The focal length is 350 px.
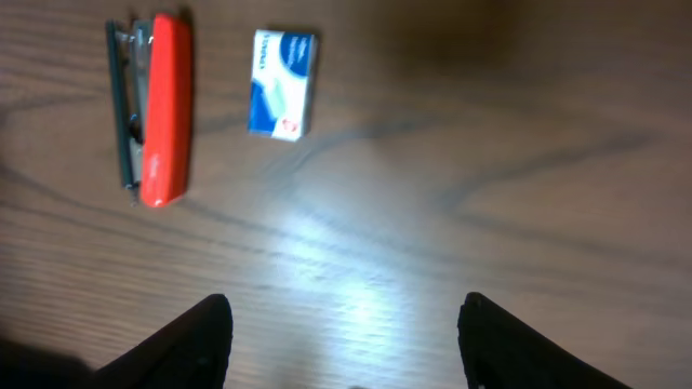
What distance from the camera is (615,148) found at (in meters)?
0.180

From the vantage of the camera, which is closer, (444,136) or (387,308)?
(444,136)

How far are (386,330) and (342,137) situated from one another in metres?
0.122

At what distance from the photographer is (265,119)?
0.184m

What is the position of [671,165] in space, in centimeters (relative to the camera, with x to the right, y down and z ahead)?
(16.8, -1.4, 17.8)

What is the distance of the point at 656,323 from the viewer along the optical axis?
0.195 m

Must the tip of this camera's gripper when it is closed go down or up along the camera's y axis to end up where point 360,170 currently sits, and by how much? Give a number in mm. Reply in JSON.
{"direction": "up", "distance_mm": 48}

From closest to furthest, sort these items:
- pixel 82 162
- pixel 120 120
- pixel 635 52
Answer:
pixel 635 52 < pixel 120 120 < pixel 82 162

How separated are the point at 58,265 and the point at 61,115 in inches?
4.10

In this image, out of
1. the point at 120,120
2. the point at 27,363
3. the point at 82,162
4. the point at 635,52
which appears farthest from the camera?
the point at 27,363

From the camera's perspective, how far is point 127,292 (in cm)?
23.8

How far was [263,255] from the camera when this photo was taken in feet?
0.717

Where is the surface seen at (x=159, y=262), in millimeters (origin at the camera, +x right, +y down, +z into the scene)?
(-121, 46, 230)

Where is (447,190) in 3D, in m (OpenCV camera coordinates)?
(0.058, -0.001, 0.196)

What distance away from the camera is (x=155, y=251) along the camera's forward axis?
22.8 centimetres

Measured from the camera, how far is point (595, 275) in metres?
0.194

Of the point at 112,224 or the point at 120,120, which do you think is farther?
the point at 112,224

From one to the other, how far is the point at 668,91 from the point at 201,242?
0.880ft

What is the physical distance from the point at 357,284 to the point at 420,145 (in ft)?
0.300

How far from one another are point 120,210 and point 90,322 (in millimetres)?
92

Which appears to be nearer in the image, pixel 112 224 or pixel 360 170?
pixel 360 170

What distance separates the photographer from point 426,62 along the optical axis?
0.183 meters

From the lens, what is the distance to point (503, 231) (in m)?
0.196

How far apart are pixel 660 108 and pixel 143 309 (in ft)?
1.071

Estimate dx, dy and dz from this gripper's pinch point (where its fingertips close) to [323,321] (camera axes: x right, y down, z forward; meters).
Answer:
(-0.012, 0.047, 0.128)

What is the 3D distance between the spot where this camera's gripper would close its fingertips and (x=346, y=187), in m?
0.115

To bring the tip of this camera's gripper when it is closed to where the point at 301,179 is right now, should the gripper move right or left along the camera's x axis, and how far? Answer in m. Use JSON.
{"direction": "left", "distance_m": 0.024}
